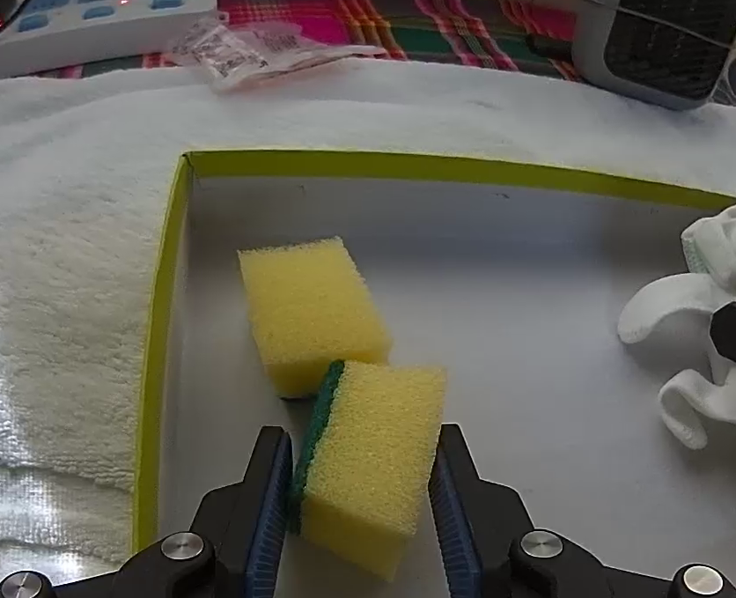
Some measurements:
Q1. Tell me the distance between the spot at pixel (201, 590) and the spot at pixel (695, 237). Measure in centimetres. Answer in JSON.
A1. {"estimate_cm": 19.4}

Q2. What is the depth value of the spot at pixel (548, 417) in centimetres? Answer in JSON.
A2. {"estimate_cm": 15.1}

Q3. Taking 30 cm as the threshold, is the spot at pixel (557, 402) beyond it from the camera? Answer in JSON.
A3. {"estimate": false}

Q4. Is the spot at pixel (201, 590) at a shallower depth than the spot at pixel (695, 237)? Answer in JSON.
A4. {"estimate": true}

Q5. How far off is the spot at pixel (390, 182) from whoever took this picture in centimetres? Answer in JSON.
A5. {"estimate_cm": 16.8}

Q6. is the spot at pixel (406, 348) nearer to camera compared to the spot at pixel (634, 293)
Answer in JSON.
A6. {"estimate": true}

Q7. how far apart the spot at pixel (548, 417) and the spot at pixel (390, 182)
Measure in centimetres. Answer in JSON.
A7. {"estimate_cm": 8.7}

